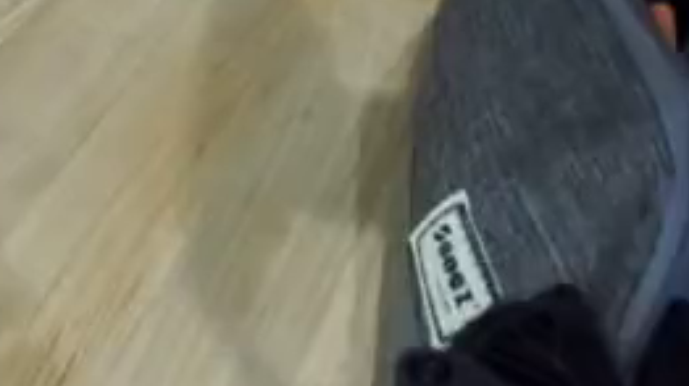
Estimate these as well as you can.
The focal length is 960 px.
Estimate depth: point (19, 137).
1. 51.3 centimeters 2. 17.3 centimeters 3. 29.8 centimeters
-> 3
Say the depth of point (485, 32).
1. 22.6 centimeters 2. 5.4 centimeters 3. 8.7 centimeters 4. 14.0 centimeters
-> 1
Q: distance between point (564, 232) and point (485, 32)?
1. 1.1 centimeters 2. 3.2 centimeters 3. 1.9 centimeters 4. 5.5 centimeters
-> 4
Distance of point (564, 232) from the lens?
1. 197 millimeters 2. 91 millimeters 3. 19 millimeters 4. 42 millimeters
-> 1
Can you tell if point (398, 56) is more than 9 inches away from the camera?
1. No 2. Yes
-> 2
